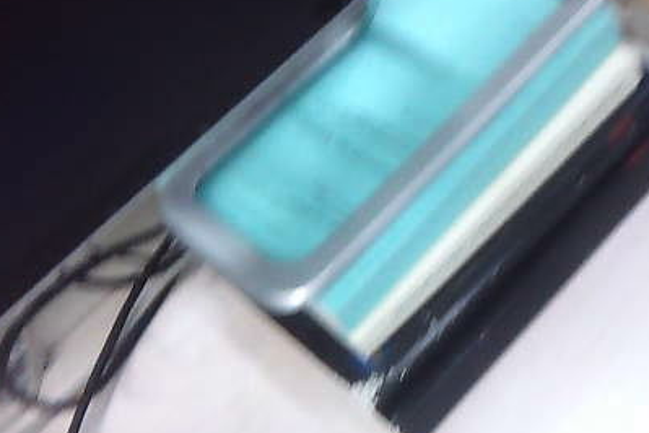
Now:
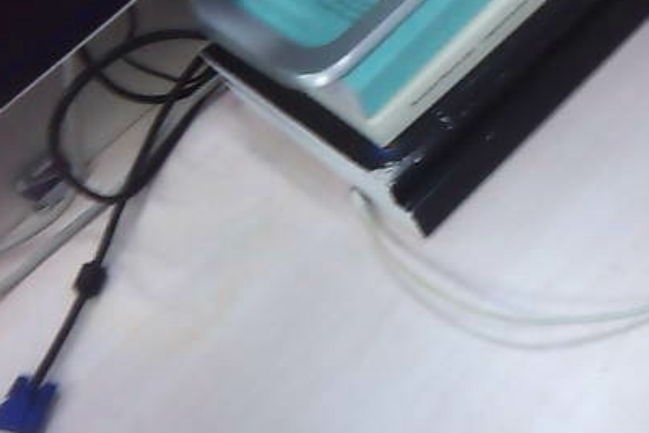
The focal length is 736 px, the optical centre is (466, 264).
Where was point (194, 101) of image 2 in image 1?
[168, 279]
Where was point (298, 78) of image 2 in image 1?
[273, 298]
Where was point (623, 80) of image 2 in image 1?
[626, 263]
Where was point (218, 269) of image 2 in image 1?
out of view
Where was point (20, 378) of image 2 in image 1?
out of view
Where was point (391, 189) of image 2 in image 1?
[375, 405]
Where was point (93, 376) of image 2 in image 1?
out of view
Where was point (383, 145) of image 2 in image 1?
[366, 356]
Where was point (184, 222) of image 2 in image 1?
[154, 421]
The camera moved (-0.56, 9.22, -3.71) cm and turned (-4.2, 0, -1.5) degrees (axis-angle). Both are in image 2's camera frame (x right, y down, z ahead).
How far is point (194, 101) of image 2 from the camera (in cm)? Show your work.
In image 1: (168, 279)
Lens distortion: small
Corrected for the turn = (168, 279) rotated by (4.2, 0, 1.5) degrees = (168, 217)
Parallax in y = 217 − 101 = 116 px
Pixels from centre = 217 − 264 = -47 px
Depth = (focal length × move down − pixels from centre × move ahead) / parallax = (736 × 9.22 − (-47) × (-3.71)) / 116 = (6785.92 − 174.37) / 116 = 6611.55 / 116 = 57.0 cm
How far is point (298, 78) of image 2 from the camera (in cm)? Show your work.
In image 1: (273, 298)
Lens distortion: small
Corrected for the turn = (273, 298) rotated by (4.2, 0, 1.5) degrees = (273, 239)
Parallax in y = 239 − 78 = 161 px
Pixels from centre = 239 − 264 = -25 px
Depth = (focal length × move down − pixels from centre × move ahead) / parallax = (736 × 9.22 − (-25) × (-3.71)) / 161 = (6785.92 − 92.75) / 161 = 6693.17 / 161 = 41.6 cm
